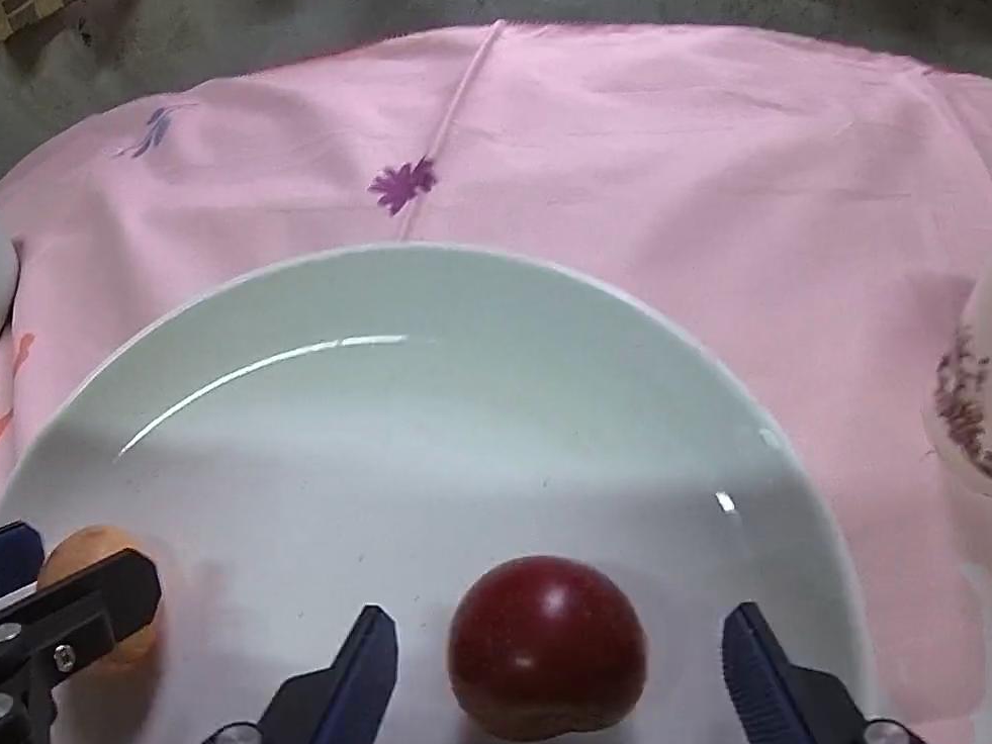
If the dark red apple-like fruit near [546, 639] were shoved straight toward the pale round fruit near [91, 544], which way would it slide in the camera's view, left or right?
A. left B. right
A. left

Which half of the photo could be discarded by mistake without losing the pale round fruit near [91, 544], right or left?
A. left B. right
B. right

